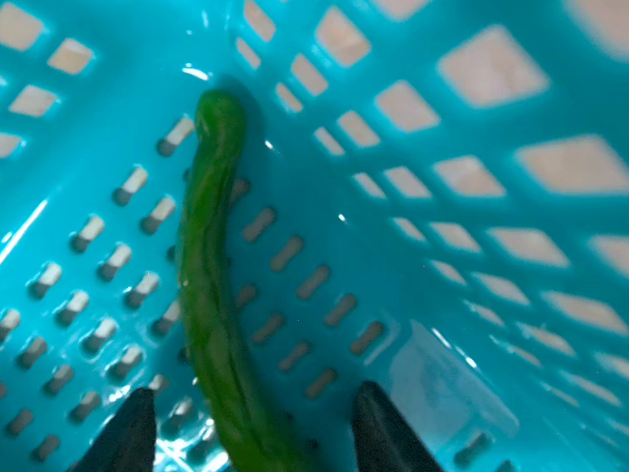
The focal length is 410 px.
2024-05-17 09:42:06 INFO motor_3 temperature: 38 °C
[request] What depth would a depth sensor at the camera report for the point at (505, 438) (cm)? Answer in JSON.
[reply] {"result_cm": 10.9}
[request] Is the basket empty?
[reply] No, there's a green vegetable in it.
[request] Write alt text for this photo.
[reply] A long, slightly curved green vegetable lies in a glossy turquoise plastic basket with slotted holes.
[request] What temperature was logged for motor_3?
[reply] The log gives motor_3's temperature as 38 °C.
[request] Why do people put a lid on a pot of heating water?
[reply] To keep heat in so it boils faster
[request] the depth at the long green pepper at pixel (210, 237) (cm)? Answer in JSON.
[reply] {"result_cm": 8.3}
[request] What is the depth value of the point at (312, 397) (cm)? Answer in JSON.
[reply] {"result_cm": 10.2}
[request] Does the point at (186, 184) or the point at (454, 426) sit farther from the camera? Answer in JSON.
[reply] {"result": "point at (454, 426)"}
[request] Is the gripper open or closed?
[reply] The gripper is open, with a gap between its two dark fingertips.
